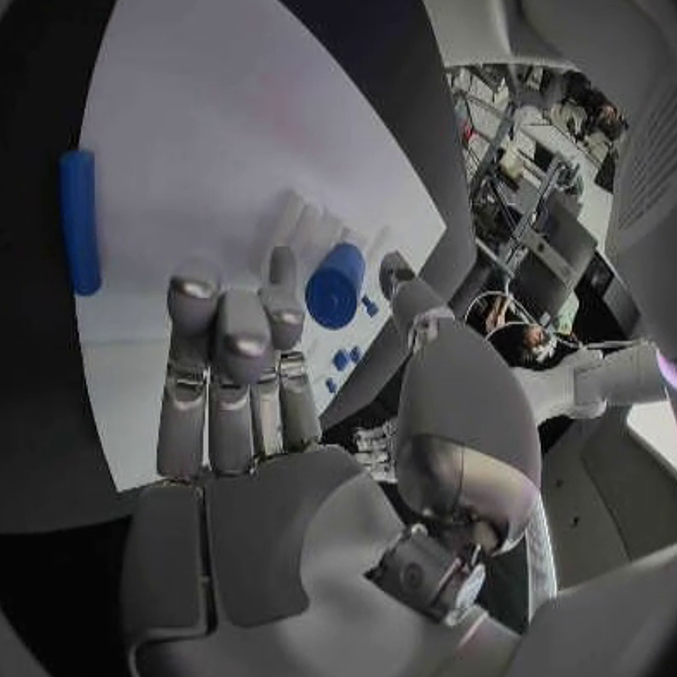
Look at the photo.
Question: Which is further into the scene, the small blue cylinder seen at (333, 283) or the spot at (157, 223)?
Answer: the small blue cylinder seen at (333, 283)

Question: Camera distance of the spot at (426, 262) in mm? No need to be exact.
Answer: about 353 millimeters

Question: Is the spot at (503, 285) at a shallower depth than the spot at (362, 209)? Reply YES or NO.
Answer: NO

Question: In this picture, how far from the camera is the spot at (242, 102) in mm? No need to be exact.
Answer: about 79 millimeters

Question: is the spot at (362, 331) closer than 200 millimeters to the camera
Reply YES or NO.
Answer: NO

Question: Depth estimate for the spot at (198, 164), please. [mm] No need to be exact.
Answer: about 85 millimeters

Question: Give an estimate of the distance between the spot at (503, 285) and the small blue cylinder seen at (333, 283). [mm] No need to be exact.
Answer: about 1313 millimeters

